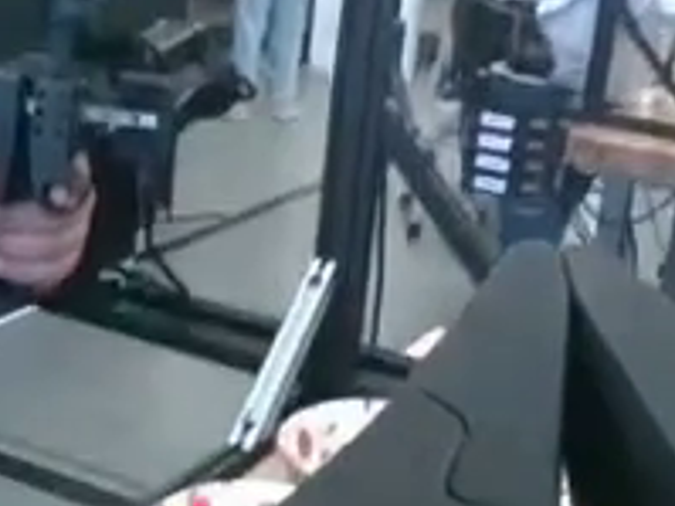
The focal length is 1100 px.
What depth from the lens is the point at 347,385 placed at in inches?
34.77

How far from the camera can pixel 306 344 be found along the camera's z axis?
842mm

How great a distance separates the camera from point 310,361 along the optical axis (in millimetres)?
869

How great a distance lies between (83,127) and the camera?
1.982 feet
